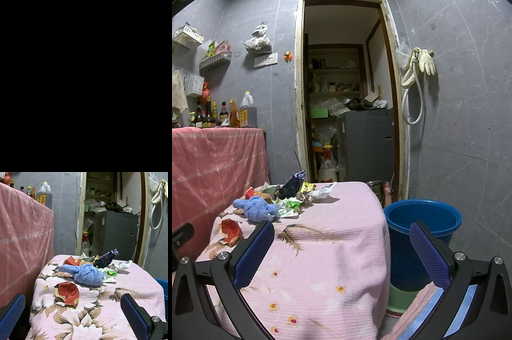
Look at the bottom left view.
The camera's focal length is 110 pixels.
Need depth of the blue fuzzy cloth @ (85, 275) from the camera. 29.8 cm
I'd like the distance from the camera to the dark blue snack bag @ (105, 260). 39.5 cm
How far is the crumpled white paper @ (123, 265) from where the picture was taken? 41.8 cm
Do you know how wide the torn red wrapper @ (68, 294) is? 6.0 cm
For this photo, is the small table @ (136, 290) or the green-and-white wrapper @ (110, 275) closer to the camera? the small table
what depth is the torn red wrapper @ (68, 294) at 27.3 cm
